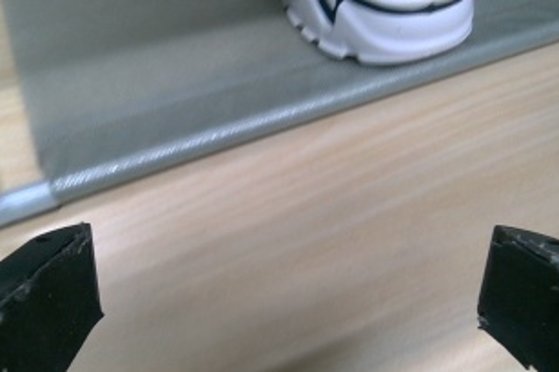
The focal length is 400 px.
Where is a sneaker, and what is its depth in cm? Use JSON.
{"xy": [387, 31], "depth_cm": 16.8}
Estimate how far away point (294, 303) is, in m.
0.14
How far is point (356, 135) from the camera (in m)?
0.18
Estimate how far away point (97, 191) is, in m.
0.16
